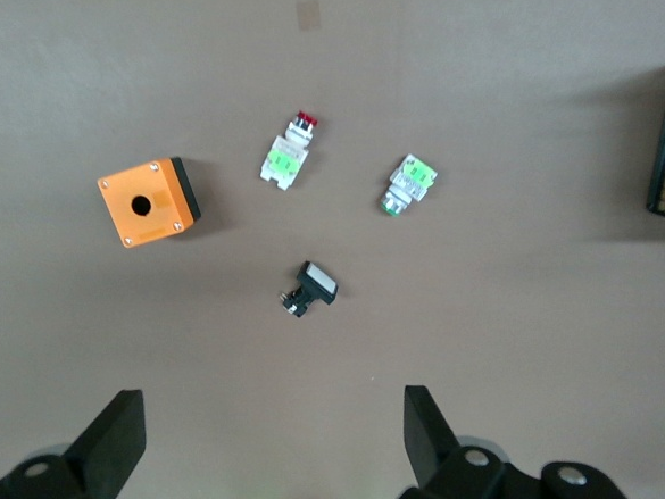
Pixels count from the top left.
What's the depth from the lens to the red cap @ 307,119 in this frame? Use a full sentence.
Relative to the camera, the red cap @ 307,119 sits at a depth of 18.6 inches.

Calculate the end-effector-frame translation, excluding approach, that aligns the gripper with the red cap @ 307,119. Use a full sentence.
Centering the claw on the red cap @ 307,119 means moving it 0.5 inches to the right and 6.1 inches up.

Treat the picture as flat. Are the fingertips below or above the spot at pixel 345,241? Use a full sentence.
In the picture, the fingertips are below the spot at pixel 345,241.

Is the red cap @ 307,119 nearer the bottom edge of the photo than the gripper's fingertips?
No.

